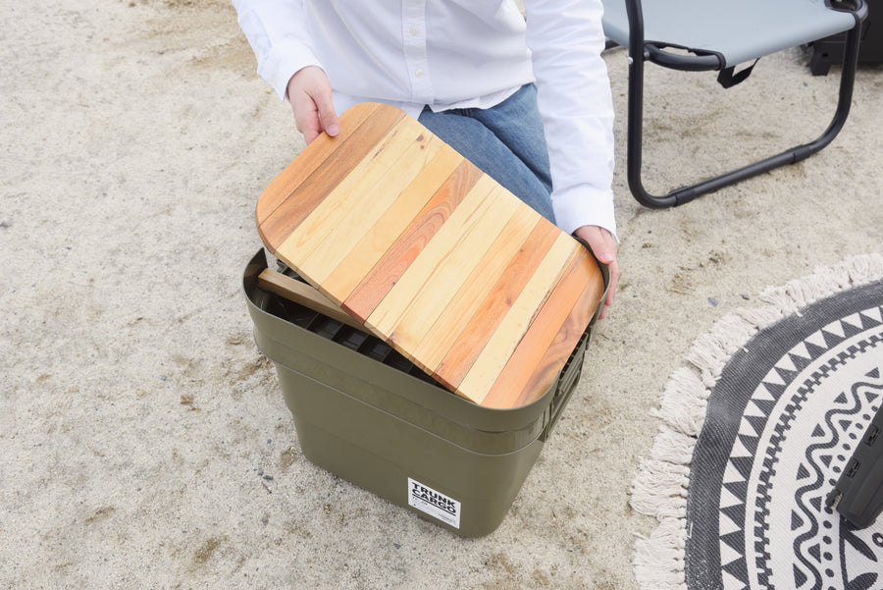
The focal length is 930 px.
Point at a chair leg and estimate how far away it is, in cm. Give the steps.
Pixel: (735, 173)
Edge pixels: (627, 165), (851, 100)
Size in the image = sqrt((851 - 627)^2 + (165 - 100)^2) = 233 px
Actual size: about 41.9 cm
Distance = focal length * actual size / size in the image = 930 * 41.9 / 233 = 167.2 cm
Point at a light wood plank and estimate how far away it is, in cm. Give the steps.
Pixel: (452, 275)
Edge pixels: (403, 349), (507, 192)
Size in the image = sqrt((507 - 403)^2 + (349 - 192)^2) = 188 px
Actual size: about 20.4 cm
Distance = focal length * actual size / size in the image = 930 * 20.4 / 188 = 100.9 cm
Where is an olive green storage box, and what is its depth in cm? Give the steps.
Pixel: (399, 417)
Edge pixels: (255, 338), (520, 485)
Size in the image = sqrt((520 - 255)^2 + (485 - 338)^2) = 303 px
Actual size: about 35.3 cm
Distance = focal length * actual size / size in the image = 930 * 35.3 / 303 = 108.3 cm
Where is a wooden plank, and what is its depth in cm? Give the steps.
Pixel: (432, 258)
Edge pixels: (296, 158), (570, 349)
Size in the image = sqrt((570 - 296)^2 + (349 - 158)^2) = 334 px
Actual size: about 36.2 cm
Distance = focal length * actual size / size in the image = 930 * 36.2 / 334 = 100.8 cm
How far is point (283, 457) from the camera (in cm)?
130.5
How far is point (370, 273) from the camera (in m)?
0.97
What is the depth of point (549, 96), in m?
1.16
